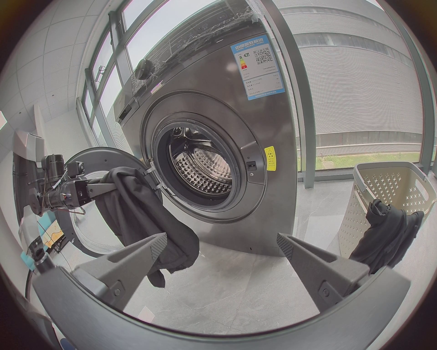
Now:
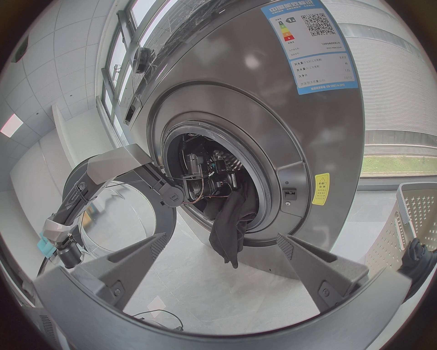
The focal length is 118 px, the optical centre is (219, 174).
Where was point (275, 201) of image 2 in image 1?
[243, 174]
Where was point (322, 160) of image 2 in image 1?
[268, 138]
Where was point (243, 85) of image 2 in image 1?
[217, 95]
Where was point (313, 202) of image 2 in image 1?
[268, 169]
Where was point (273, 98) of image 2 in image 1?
[234, 102]
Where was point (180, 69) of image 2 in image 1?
[175, 81]
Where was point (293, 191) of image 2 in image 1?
[253, 163]
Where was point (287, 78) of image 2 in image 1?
[242, 90]
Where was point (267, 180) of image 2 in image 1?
[235, 158]
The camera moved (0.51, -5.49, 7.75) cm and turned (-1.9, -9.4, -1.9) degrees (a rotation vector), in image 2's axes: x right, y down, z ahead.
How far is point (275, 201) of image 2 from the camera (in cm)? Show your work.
Same point in image 1: (243, 174)
Lens distortion: too large to triangulate
Depth ≈ 19.6 cm
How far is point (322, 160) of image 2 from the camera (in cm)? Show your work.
Same point in image 1: (268, 138)
Lens distortion: too large to triangulate
Depth ≈ 11.2 cm
